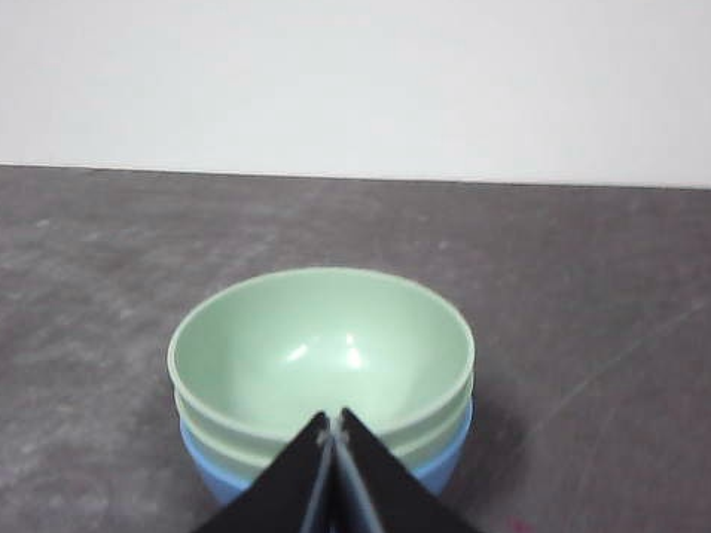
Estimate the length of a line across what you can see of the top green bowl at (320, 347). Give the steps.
Actual size ≈ 12.9 cm
Edge pixels: (169, 369), (473, 350)
Size in the image = √((473 - 169)² + (369 - 350)²) = 305 px
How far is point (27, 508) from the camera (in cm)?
33.5
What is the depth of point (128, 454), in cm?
37.0
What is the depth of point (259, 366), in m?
0.353
